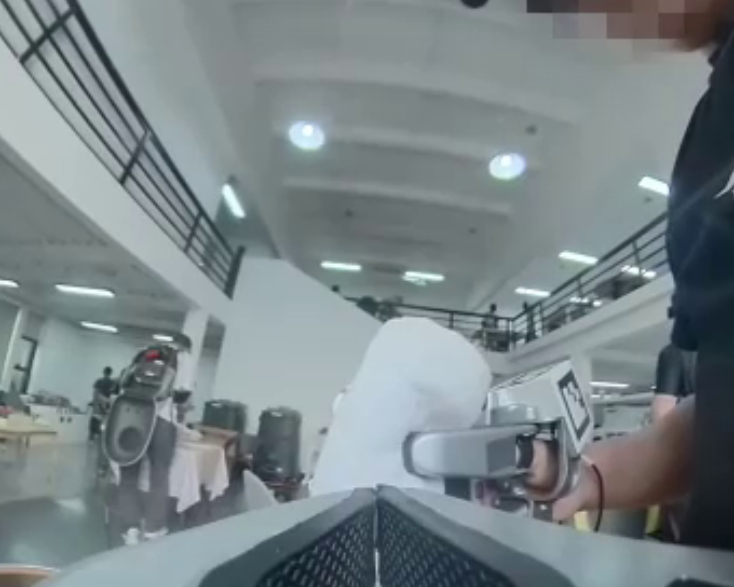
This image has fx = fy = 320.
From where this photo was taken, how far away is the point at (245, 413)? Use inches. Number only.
181.4
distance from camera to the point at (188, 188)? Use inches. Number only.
165.6
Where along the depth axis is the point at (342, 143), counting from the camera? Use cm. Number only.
650.4
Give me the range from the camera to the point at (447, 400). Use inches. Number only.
7.0
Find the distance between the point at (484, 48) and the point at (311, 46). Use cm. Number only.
271.1
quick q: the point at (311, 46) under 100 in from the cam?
No
